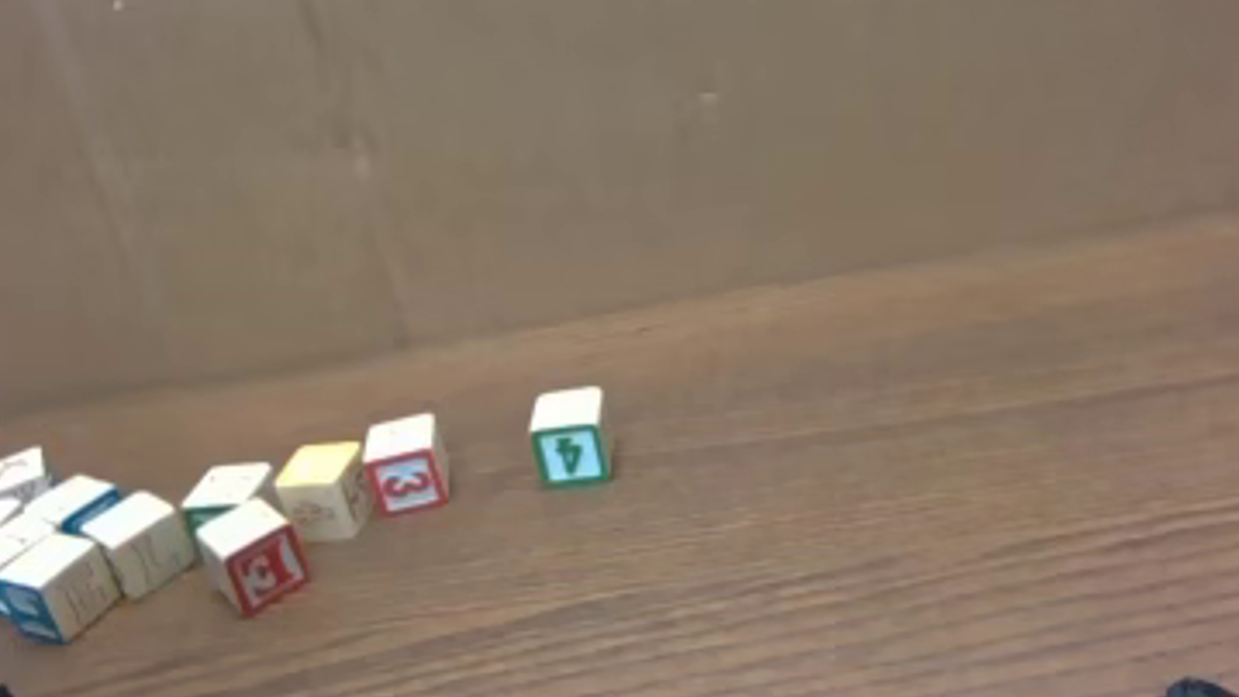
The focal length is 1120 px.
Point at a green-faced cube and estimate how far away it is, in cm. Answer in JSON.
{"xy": [571, 450], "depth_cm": 47.5}
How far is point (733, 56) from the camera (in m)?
0.579
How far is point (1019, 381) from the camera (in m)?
0.489
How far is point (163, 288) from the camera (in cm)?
64.3
